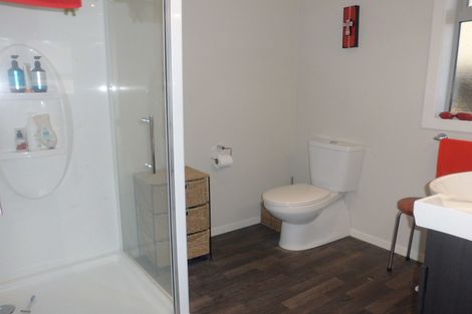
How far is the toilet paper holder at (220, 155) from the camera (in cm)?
253.4
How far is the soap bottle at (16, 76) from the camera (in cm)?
174.5
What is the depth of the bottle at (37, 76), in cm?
179.8
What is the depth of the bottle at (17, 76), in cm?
174.5
